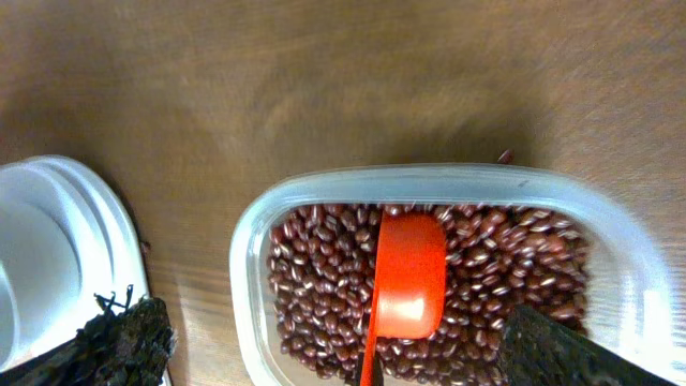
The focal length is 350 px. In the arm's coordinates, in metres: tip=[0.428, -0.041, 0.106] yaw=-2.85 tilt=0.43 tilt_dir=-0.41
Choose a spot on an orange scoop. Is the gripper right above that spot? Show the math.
Orange scoop: pixel (408, 299)
Spot straight below the gripper: (375, 268)
Error right in the picture: about 0.013 m
Error up in the picture: about -0.010 m
Picture right, in the arm's axes = (cos(yaw), sin(yaw)) = (cos(-2.85), sin(-2.85)) = (-0.958, -0.287)
Picture up, in the arm's axes = (-sin(yaw), cos(yaw)) = (0.287, -0.958)
Move = error right * picture right + error up * picture up = 0.013 * (-0.958, -0.287) + (-0.010) * (0.287, -0.958) = (-0.015, 0.006) m
Target = tip + move = (0.428, -0.041) + (-0.015, 0.006) = (0.413, -0.035) m
Distance to move = sqrt((-0.015)^2 + 0.006^2) = 0.016 m
Lined up (within 0.02 m)? 0.016 < 0.02, so yes
